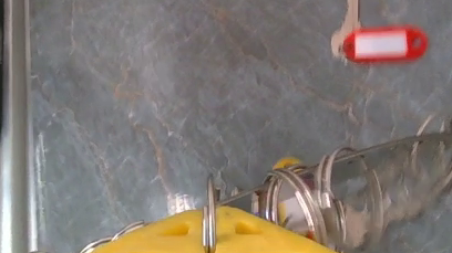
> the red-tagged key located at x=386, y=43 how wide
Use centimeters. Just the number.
2.3
